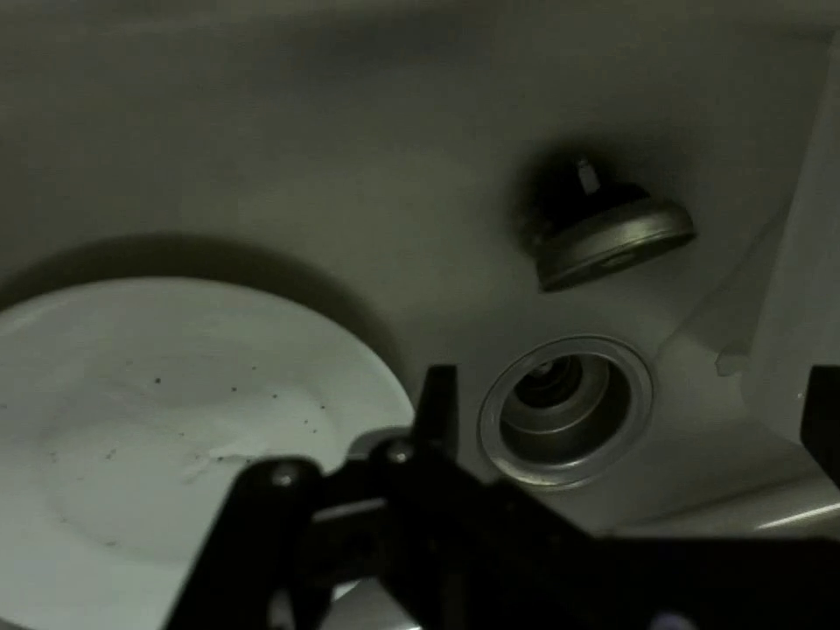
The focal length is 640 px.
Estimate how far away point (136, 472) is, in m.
0.324
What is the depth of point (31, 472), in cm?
30.5
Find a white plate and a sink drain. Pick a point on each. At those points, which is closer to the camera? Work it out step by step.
White plate: pixel (143, 381), depth ~ 30.0 cm
Sink drain: pixel (568, 401), depth ~ 40.6 cm
Comparison: 30.0 < 40.6
Answer: white plate
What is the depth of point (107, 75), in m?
0.247
